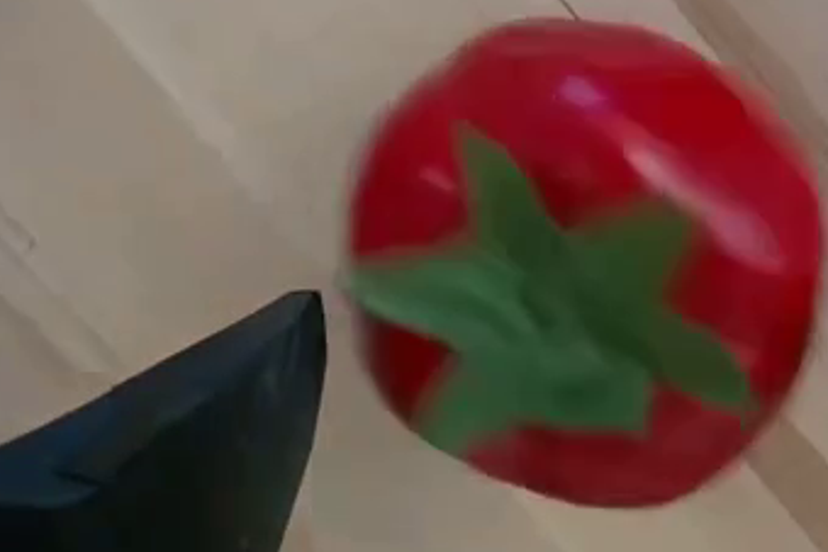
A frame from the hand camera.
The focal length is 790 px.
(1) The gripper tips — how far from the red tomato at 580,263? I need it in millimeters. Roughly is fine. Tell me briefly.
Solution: 21 millimetres in a straight line.
